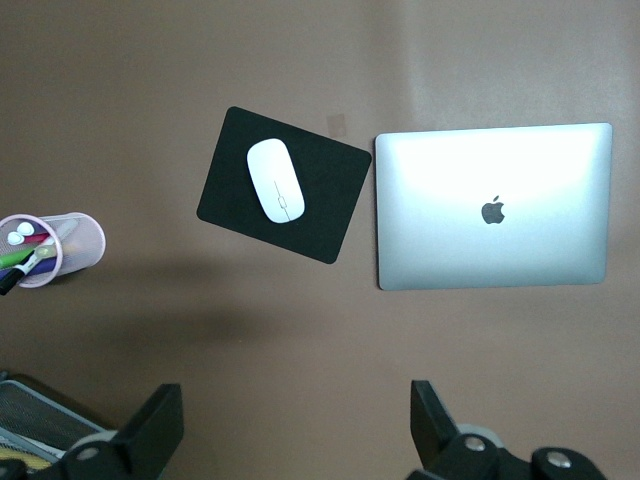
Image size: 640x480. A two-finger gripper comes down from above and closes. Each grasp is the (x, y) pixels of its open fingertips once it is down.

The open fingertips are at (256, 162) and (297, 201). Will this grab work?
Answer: No

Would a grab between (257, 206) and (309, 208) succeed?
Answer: Yes

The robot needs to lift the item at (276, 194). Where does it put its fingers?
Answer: [[250, 190], [303, 172]]

